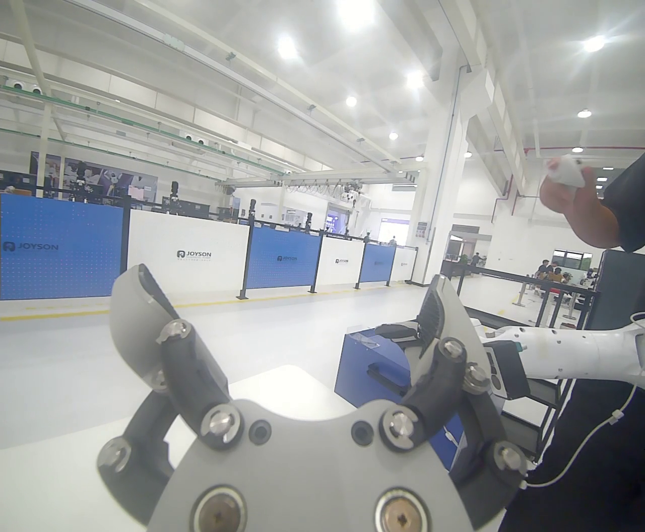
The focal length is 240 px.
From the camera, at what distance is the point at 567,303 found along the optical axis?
4482mm

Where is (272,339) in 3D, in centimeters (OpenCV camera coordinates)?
(-43.1, 77.1, 252.0)

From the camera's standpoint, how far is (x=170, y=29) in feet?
11.036

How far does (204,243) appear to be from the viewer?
311.2 cm

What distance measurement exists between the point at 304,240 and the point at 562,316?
5.091 meters

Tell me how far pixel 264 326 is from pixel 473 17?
21.713ft

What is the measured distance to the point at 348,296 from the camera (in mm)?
4555

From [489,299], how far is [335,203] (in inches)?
187.51

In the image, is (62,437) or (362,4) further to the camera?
(362,4)

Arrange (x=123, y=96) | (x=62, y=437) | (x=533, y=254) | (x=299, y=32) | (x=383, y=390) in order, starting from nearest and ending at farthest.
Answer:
(x=62, y=437) → (x=383, y=390) → (x=299, y=32) → (x=123, y=96) → (x=533, y=254)

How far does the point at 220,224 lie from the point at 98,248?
1.326m

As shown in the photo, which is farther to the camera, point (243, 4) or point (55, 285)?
point (243, 4)

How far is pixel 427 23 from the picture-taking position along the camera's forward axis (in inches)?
168.78

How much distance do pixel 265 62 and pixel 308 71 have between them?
0.852 meters

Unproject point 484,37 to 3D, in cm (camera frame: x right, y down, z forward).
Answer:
(348.1, -467.2, 443.5)

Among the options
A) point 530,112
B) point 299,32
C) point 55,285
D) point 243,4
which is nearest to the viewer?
point 55,285

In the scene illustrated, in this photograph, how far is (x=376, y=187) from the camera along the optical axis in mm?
7461

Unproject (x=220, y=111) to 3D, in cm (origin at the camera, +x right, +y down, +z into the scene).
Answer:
(-217.7, -360.2, 548.6)

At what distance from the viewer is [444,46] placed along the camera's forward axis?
187.88 inches

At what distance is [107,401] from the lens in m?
1.377

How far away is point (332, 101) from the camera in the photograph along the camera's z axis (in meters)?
5.534

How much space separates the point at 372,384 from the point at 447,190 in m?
6.256
